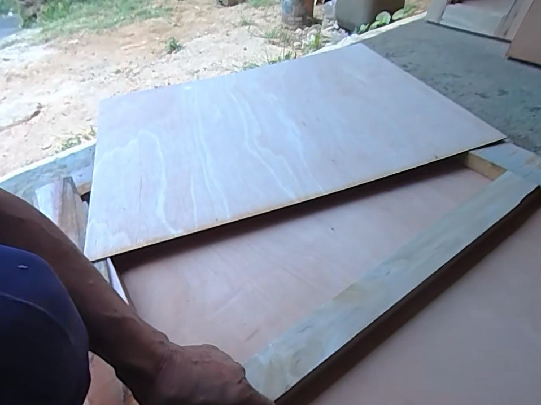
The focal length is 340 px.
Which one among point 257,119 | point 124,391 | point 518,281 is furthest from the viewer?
point 257,119

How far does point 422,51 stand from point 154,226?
1110mm

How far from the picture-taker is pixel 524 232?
19.30 inches

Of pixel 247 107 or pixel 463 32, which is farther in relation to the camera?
pixel 463 32

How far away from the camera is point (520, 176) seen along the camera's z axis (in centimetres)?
53.0

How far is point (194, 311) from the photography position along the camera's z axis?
0.457 m

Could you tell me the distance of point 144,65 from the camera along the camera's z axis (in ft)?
5.365

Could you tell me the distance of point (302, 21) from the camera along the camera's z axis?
1.809m

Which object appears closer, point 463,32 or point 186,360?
point 186,360

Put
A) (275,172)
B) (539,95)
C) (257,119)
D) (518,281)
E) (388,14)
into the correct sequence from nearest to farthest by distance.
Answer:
1. (518,281)
2. (275,172)
3. (257,119)
4. (539,95)
5. (388,14)

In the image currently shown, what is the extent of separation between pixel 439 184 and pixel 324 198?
0.201 metres

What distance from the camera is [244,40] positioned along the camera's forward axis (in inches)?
66.40

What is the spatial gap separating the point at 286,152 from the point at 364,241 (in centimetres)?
23.3

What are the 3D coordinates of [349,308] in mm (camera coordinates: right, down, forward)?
(95, 127, 403)

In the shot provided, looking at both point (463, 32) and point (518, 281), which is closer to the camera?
point (518, 281)

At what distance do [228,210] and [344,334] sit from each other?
261 millimetres

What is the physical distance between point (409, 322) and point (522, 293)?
14.9 cm

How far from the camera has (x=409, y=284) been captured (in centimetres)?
41.5

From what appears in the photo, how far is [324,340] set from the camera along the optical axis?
0.376 meters

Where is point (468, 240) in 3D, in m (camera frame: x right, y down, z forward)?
(0.269, 0.052, 0.458)

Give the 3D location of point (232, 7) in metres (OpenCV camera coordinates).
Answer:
(-0.241, -1.250, 2.160)

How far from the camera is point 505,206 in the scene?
1.630ft

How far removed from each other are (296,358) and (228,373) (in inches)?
3.69
